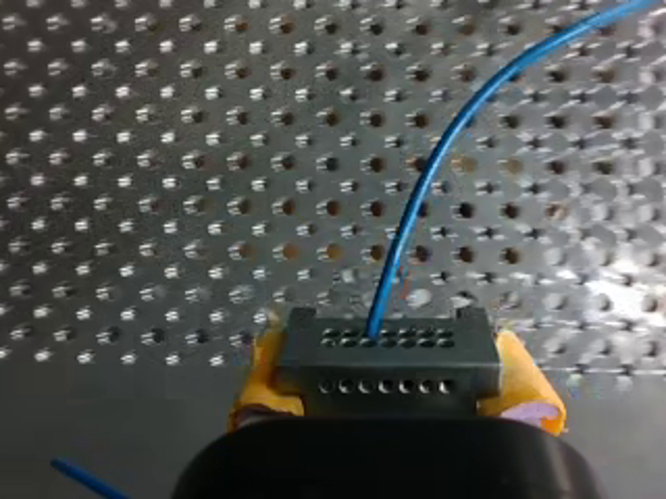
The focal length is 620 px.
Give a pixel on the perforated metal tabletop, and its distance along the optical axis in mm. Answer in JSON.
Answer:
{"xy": [121, 188], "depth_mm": 290}

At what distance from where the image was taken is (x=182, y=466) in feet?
0.947

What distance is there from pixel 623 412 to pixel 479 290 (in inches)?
3.27

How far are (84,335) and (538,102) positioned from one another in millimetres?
228

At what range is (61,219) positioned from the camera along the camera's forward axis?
293 millimetres

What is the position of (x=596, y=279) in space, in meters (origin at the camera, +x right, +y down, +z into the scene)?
(0.116, 0.013, 0.268)

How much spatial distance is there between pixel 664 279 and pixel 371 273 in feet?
0.422

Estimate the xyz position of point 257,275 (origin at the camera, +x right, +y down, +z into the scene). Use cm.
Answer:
(-3.4, 1.2, 28.5)

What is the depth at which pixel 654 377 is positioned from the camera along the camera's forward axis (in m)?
0.266

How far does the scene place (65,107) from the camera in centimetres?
29.3

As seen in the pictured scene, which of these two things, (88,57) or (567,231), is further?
(88,57)

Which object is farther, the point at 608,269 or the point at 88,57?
the point at 88,57

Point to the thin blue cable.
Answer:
(433,165)

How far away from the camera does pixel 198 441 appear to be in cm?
28.7

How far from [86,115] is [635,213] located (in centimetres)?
24.7

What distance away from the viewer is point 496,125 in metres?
0.273

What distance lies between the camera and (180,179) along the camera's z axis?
0.943 ft

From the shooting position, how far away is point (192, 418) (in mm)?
288

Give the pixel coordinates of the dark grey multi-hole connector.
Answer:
(392,352)
